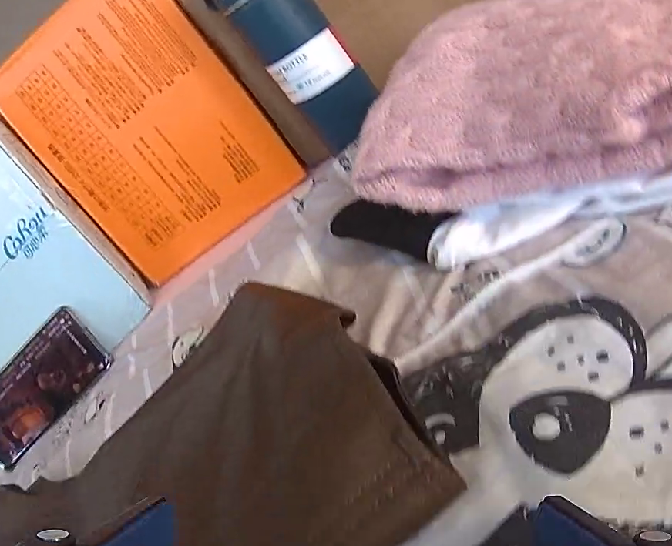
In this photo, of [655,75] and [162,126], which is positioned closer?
[655,75]

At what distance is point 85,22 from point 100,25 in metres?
0.015

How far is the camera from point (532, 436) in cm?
17.5

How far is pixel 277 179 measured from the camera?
0.549 meters

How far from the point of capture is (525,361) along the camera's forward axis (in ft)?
0.665

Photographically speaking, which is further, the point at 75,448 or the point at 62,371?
the point at 62,371

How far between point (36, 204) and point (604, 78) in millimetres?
458

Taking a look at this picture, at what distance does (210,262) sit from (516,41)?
367mm

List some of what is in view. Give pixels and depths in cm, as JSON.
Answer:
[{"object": "orange box", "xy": [139, 115], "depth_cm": 50.5}, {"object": "dark blue bottle", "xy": [294, 53], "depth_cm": 43.1}, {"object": "folded pink knit", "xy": [586, 76], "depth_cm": 21.2}, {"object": "white garment", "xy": [617, 199], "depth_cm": 23.4}]

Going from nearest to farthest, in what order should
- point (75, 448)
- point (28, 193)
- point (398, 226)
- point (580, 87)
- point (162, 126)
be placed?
1. point (580, 87)
2. point (398, 226)
3. point (75, 448)
4. point (28, 193)
5. point (162, 126)

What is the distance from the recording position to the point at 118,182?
53.0 cm

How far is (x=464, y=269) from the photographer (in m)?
0.272

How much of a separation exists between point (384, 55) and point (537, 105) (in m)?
0.317

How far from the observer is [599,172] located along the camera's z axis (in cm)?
22.8

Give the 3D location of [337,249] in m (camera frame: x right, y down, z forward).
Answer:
(0.001, -0.014, 0.344)

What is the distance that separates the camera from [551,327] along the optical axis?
0.682 ft

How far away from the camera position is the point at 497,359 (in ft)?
0.698

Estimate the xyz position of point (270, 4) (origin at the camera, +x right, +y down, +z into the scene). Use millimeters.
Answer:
(-50, -211, 413)
